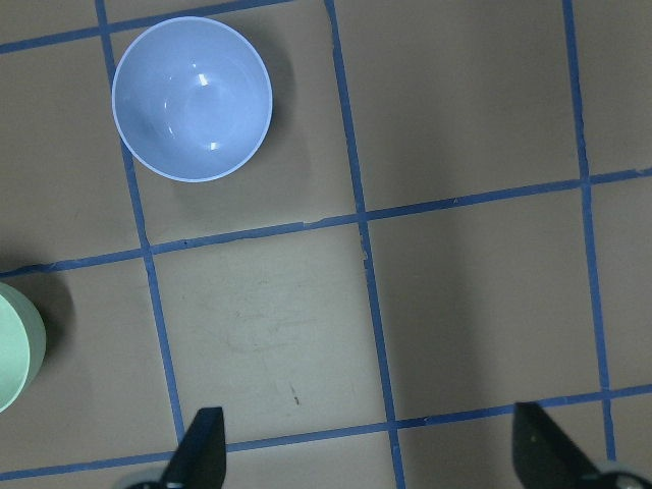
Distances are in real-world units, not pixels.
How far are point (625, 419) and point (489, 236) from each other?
0.852 feet

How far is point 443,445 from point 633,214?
0.328 m

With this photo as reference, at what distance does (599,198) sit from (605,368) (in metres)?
0.189

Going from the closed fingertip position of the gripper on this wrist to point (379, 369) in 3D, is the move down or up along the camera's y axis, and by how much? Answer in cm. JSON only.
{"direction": "down", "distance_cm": 8.1}

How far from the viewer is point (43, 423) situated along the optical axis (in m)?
0.549

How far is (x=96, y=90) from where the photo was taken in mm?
509

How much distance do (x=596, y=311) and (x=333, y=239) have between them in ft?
0.980

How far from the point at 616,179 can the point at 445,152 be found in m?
0.185

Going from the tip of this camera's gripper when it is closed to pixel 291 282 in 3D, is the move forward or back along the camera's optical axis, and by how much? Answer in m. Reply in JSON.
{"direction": "forward", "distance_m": 0.364}

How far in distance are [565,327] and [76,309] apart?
54.7 cm

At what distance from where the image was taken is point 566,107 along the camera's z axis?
0.497 m

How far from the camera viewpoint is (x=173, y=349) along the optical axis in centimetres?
53.6

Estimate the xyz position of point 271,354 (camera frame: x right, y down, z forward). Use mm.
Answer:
(-65, 121, 533)

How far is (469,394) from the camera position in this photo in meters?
0.531

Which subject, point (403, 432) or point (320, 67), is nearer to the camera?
point (320, 67)

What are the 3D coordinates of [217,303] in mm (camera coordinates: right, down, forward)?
(-125, 63, 529)

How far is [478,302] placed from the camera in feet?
1.706

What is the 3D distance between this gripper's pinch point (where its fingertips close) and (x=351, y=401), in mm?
394

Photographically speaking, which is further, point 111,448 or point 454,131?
point 111,448

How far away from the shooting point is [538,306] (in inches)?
20.42

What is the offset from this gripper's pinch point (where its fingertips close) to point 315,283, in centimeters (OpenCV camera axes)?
(-2.7, -1.6, 36.4)

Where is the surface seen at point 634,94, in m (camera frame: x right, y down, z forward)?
(0.320, -0.160, 0.494)

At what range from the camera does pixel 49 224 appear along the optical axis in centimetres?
52.5

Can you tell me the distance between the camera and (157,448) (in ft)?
1.798
